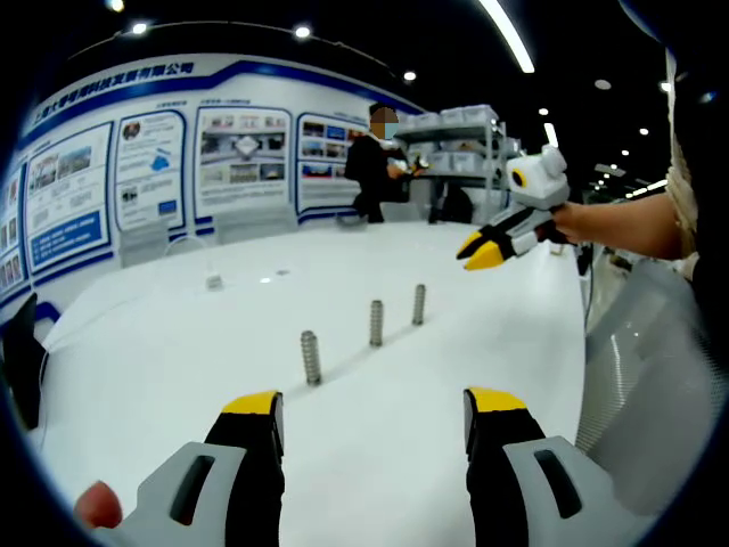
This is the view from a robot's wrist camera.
> From where this photo was taken, how far away is the spot at (335, 250)? Use a full sentence.
The estimated depth of the spot at (335, 250) from the camera is 78.1 centimeters.
> what's the real distance the spot at (525, 342) to the spot at (395, 366)
Use a full sentence.
A straight line from the spot at (525, 342) to the spot at (395, 366) would be 19.1 centimeters long.
> distance from camera to the spot at (324, 332)? Tell me briefly.
The spot at (324, 332) is at a depth of 31.6 centimeters.
> Estimate how far from the lens the spot at (395, 366) is. Use a full sentence.
As far as I can tell, the spot at (395, 366) is 25.2 centimeters from the camera.
> How far is the spot at (525, 342) from where the picture was taken? Use a full sentence.
From where the picture was taken, the spot at (525, 342) is about 27.8 centimeters away.
